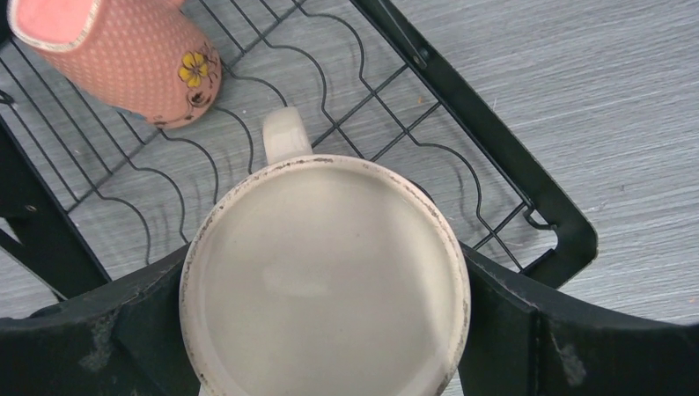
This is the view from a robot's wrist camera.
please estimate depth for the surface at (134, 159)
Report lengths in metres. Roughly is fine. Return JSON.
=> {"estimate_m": 0.31}
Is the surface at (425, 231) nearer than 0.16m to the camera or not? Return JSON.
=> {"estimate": true}
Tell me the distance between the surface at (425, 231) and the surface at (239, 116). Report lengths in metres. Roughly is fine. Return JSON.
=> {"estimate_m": 0.24}
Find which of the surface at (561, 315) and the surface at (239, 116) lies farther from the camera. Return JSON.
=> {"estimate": "surface at (239, 116)"}
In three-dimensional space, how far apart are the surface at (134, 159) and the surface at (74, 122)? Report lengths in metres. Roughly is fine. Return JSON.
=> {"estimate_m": 0.06}
